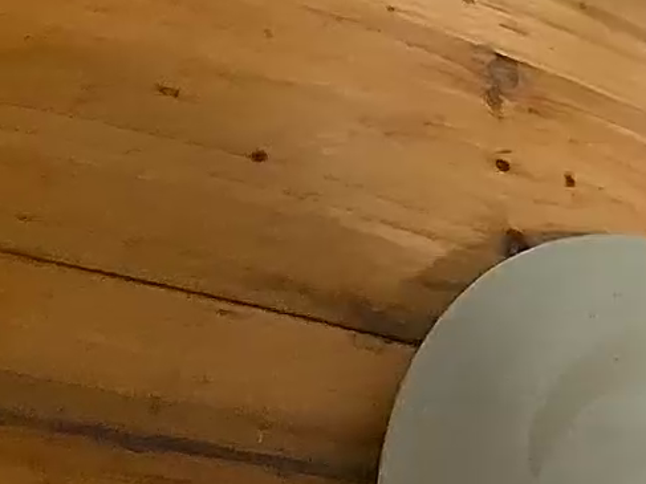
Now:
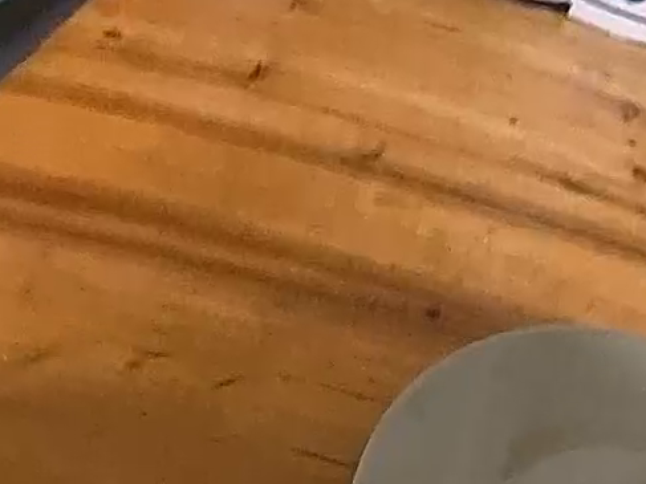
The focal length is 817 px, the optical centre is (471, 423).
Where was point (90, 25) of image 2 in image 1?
out of view
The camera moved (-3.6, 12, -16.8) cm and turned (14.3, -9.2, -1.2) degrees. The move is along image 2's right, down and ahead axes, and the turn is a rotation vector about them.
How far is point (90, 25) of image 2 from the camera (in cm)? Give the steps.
In image 1: out of view, so can't triangulate
Depth by eye: about 30.6 cm
